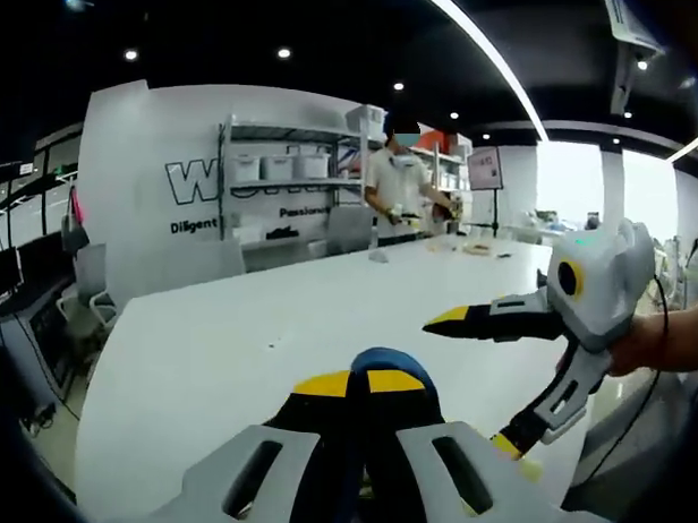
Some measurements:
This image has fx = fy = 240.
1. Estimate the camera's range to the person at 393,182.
1564 mm
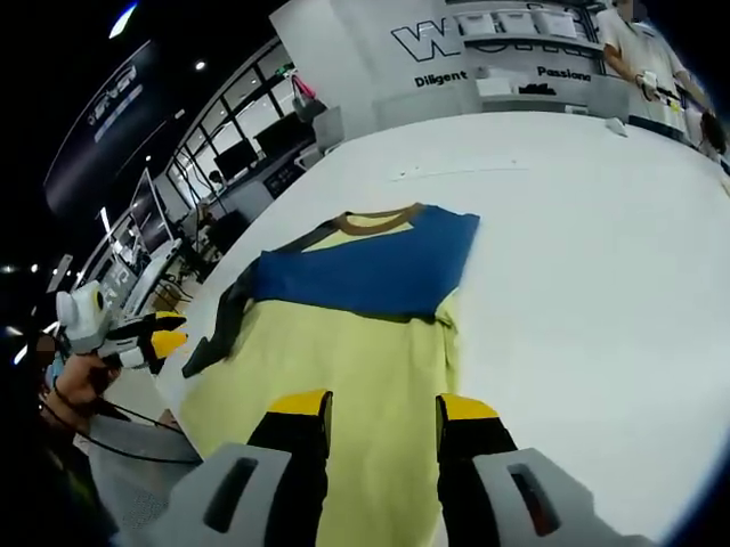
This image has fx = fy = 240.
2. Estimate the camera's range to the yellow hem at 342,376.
202 mm
